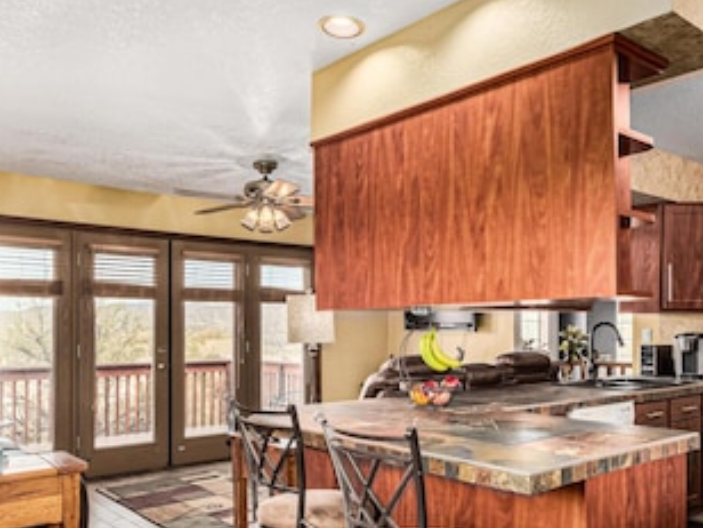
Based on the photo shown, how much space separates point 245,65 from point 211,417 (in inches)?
172

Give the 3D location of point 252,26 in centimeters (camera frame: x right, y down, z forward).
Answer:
(-42, -103, 314)

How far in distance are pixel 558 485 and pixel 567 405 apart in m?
1.89

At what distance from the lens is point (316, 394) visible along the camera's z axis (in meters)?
7.54

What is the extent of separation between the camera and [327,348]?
8051 mm

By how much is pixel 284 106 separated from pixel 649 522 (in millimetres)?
3058

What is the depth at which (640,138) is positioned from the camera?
2.43 m

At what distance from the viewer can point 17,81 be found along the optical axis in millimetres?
3896

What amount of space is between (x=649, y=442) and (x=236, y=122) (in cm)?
327

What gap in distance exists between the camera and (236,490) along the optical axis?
413cm

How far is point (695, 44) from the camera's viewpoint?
234 cm

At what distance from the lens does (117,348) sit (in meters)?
6.47

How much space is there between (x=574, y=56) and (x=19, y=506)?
2.99 meters

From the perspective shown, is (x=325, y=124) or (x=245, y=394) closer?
(x=325, y=124)

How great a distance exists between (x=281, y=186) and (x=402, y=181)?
2.07 metres

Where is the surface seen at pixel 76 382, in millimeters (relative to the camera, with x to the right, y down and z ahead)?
(-2420, 1074, 6193)

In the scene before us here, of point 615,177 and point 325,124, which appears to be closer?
point 615,177

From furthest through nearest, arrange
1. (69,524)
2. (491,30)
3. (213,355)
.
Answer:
(213,355), (69,524), (491,30)

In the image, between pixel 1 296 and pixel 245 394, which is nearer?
pixel 1 296

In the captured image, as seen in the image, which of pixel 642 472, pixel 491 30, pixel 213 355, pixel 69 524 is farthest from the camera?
pixel 213 355

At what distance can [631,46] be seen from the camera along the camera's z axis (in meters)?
2.35

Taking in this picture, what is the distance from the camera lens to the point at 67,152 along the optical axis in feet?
17.5

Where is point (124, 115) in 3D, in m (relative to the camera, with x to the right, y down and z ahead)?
(-1.39, -0.90, 4.44)
